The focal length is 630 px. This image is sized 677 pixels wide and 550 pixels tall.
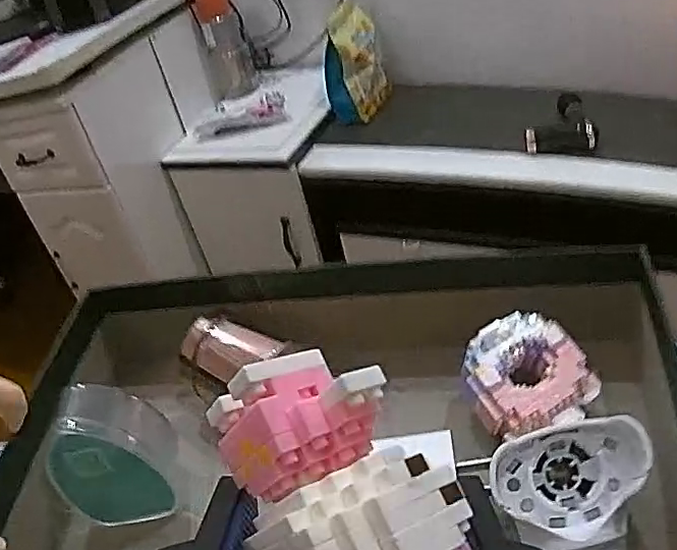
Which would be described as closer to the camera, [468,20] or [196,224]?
[468,20]

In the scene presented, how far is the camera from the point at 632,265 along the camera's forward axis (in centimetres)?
25.6

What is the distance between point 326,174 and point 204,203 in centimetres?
29.2

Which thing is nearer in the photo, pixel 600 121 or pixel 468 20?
pixel 600 121

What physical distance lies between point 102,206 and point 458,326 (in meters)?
1.012

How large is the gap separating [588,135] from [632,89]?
281 mm

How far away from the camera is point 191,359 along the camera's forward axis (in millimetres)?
280

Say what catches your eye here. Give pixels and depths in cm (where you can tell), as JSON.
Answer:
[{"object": "brick-built donut", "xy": [526, 370], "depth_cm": 25.1}, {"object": "low cabinet", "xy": [613, 191], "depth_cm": 89.6}, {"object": "clear round container", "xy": [109, 456]}, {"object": "pink jar", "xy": [226, 344], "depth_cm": 27.3}]

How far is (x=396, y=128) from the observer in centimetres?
116.5

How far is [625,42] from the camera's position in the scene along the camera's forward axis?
107.7cm

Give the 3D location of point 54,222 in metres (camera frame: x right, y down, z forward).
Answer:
(-0.598, -0.121, 1.232)

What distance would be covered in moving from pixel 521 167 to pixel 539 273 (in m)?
0.763

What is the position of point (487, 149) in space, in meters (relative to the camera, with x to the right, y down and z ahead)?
(0.253, -0.219, 1.047)

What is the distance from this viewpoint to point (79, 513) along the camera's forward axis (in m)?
0.268

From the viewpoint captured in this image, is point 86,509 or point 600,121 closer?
point 86,509

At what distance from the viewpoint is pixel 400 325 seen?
293 millimetres

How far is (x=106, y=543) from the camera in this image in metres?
0.253

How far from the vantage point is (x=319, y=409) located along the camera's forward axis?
99 mm
